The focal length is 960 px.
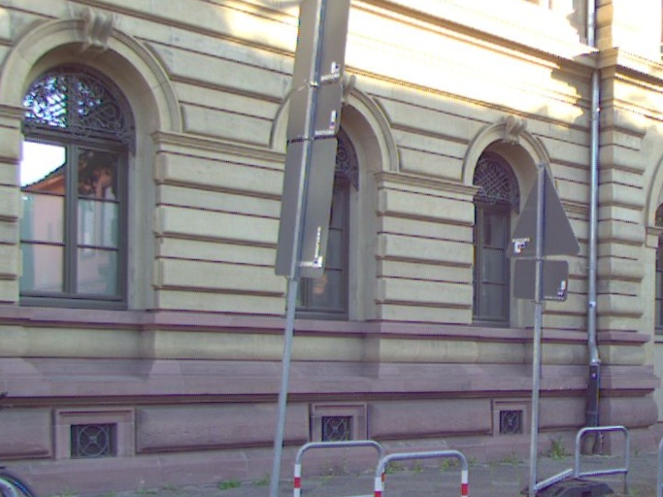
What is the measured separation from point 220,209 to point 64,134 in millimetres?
1734

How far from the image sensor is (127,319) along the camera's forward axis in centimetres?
1039

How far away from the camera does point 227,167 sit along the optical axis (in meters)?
10.8

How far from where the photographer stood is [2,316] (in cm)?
934

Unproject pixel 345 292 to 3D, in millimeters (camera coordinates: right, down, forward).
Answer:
(186, 549, 12464)

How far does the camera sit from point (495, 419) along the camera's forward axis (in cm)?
1286

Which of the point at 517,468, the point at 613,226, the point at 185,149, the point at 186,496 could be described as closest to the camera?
the point at 186,496

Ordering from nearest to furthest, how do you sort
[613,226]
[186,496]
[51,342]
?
1. [186,496]
2. [51,342]
3. [613,226]

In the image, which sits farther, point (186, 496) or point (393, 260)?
point (393, 260)

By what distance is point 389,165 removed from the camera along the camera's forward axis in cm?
1219

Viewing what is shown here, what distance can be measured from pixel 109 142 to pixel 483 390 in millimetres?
5692

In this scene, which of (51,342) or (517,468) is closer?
(51,342)

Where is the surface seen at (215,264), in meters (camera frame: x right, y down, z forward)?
(-1.25, 0.18, 10.67)

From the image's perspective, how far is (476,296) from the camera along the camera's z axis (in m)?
13.7

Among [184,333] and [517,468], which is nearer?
[184,333]

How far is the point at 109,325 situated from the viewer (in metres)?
10.3

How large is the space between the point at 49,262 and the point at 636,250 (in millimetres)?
8670

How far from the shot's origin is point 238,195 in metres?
11.0

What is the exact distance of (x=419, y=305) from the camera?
12399 millimetres

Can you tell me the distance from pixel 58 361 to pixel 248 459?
222cm

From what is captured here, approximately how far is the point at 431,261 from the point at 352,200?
50.1 inches

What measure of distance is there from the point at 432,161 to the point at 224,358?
389 cm

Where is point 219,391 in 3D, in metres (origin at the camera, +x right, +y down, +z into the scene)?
(-1.20, 1.50, 10.48)
